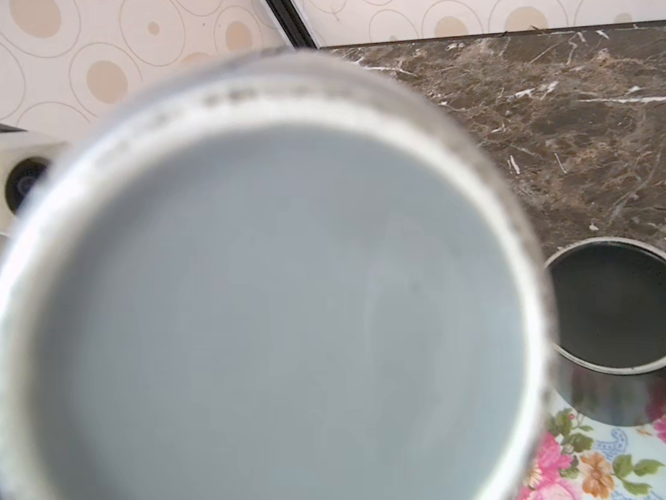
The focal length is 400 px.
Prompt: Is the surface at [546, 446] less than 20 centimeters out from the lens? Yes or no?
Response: No

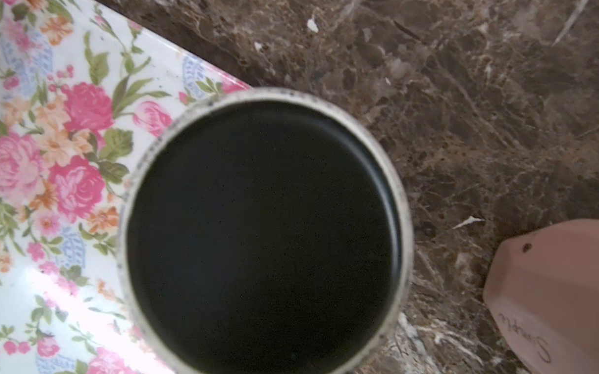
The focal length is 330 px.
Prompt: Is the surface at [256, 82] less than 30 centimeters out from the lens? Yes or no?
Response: Yes

